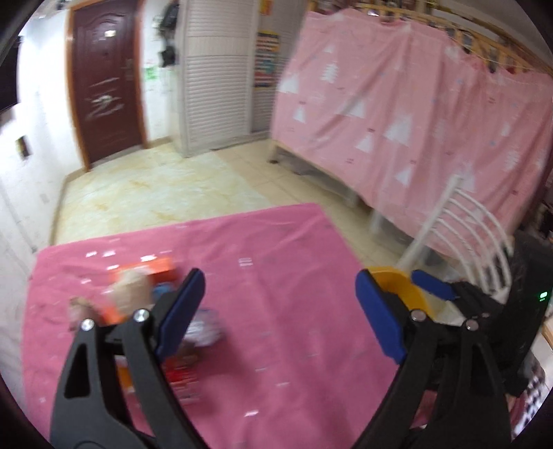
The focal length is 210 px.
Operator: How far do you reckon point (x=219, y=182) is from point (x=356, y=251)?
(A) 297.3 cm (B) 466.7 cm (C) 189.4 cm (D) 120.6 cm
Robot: D
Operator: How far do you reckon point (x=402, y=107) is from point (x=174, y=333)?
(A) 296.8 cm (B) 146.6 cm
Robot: B
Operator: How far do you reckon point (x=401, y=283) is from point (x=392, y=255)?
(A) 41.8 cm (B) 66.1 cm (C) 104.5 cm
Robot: C
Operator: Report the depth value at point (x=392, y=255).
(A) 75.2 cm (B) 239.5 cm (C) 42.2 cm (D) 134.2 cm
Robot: D
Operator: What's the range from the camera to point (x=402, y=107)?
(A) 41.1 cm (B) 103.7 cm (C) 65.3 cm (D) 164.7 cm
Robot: B
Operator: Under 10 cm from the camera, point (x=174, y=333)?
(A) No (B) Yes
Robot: B
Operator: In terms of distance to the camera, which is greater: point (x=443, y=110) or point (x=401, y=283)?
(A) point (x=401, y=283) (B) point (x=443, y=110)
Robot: B
